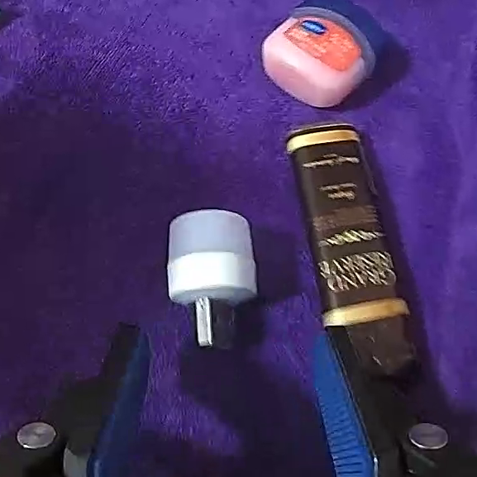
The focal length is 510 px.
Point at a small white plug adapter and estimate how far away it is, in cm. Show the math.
Location: (211, 269)
Edges: (208, 209), (215, 347)
Size in the image = √((215 - 208)² + (347 - 209)²) = 138 px
Physical size ≈ 3.6 cm
Depth = focal length × physical size / size in the image = 510 × 3.6 / 138 = 13.3 cm
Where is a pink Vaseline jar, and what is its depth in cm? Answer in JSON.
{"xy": [321, 50], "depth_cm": 15.8}
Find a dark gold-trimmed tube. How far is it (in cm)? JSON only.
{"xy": [350, 227], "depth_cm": 13.9}
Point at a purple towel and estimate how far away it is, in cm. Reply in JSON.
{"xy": [139, 45], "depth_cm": 19.0}
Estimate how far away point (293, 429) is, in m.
0.126
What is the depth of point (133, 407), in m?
0.094
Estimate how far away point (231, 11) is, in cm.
19.4
